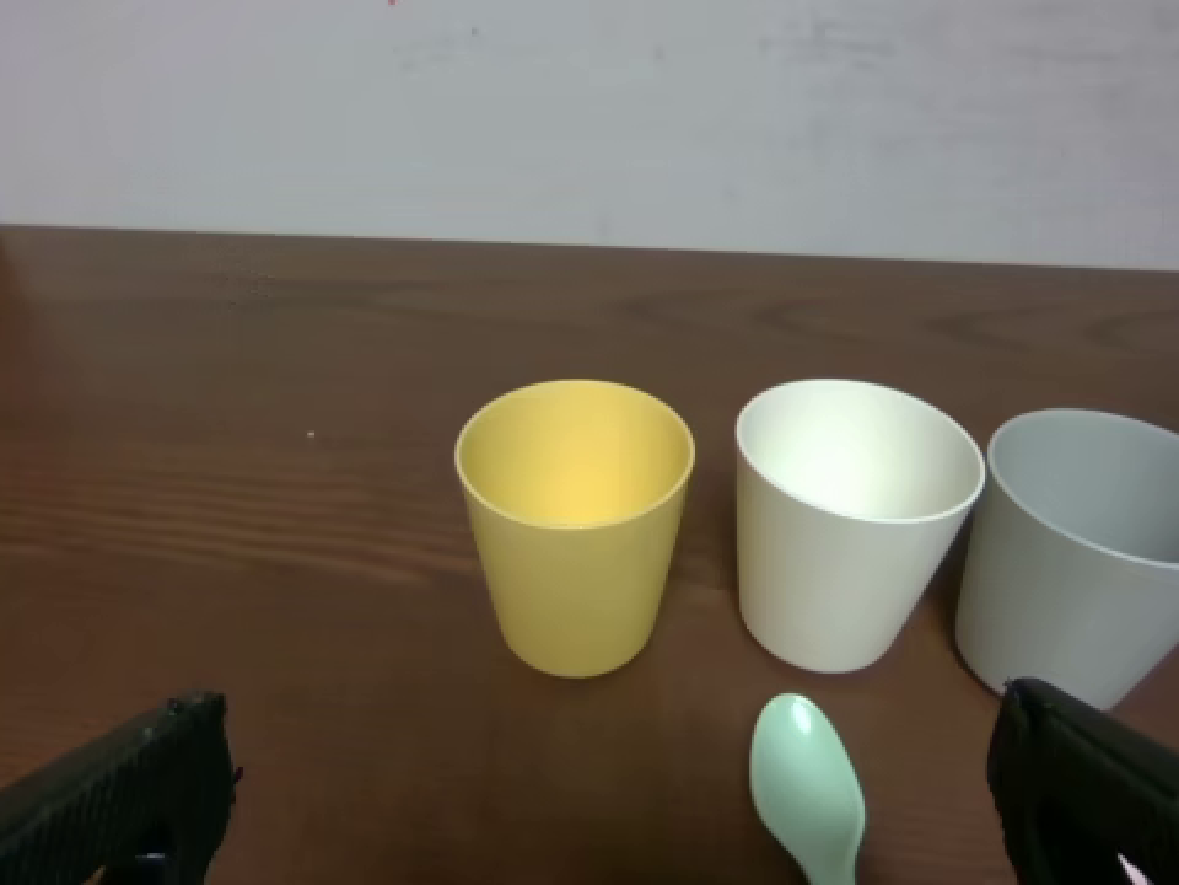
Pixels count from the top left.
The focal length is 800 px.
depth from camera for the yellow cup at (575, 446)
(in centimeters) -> 29.3 centimeters
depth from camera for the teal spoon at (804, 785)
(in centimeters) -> 23.9 centimeters
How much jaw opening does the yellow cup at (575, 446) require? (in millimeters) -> 66 millimeters
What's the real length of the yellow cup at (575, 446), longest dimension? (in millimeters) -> 101 millimeters
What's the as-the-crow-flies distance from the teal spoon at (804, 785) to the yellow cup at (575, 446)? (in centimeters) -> 13.5 centimeters
